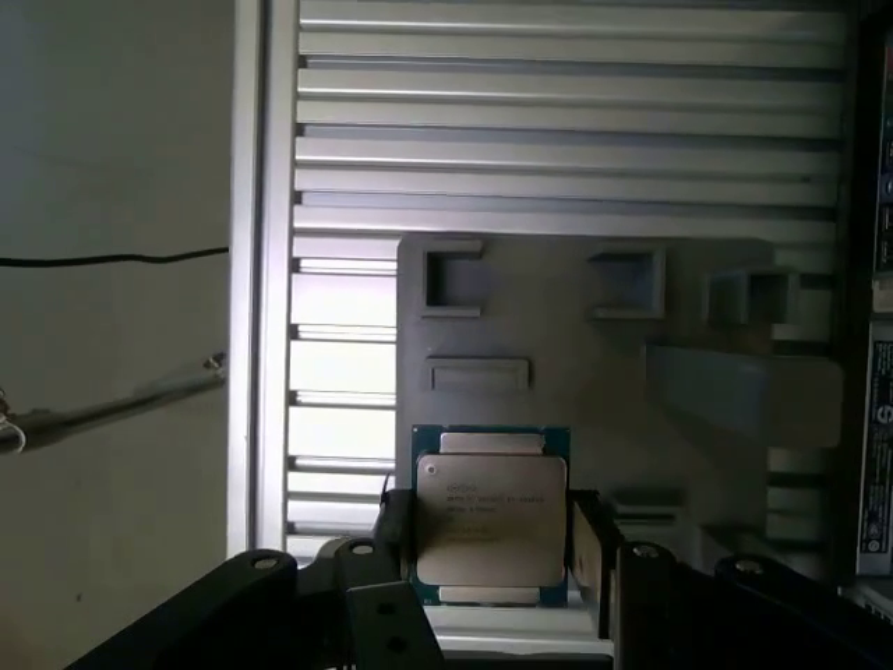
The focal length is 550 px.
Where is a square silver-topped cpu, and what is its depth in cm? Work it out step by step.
Location: (491, 517)
Opposite edges: (491, 455), (491, 586)
Span in the image = 586 - 455 = 131 px
Real span: about 3.8 cm
Distance = focal length * real span / span in the image = 550 * 3.8 / 131 = 16.0 cm
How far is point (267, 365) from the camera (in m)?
0.330
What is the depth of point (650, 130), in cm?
31.9
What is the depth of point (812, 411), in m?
0.180
